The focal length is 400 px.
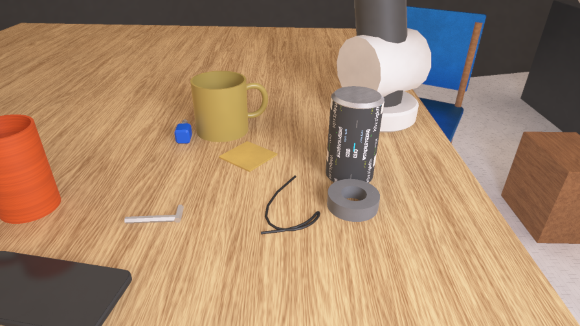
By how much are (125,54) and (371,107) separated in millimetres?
798

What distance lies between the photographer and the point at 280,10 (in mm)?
2745

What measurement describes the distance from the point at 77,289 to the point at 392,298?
0.297 m

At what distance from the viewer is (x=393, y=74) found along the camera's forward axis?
0.633 metres

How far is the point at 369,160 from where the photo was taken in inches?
20.39

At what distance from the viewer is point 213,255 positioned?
42.7cm

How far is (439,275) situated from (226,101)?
0.383 meters

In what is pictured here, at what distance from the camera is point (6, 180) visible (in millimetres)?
436

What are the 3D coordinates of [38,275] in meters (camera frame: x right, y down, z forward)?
(-0.244, 0.110, 0.389)

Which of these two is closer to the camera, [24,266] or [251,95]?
[24,266]

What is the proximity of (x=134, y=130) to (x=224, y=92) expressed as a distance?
187 mm

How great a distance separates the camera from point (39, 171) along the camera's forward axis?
0.458 meters

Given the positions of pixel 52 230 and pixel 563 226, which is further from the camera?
pixel 563 226

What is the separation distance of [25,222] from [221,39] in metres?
0.848

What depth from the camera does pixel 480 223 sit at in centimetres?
47.9

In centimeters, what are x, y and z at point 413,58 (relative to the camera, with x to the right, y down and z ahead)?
(20.0, -16.9, 64.9)

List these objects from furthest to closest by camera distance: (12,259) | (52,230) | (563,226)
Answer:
(563,226) → (52,230) → (12,259)

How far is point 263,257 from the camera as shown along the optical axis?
1.396 ft

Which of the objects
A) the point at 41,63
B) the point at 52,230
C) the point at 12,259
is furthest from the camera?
the point at 41,63

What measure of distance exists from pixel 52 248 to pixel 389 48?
531 millimetres

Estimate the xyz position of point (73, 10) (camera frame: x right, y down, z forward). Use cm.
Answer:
(-129.6, -91.6, 239.7)

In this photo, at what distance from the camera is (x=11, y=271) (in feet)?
1.289

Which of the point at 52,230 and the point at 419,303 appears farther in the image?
the point at 52,230
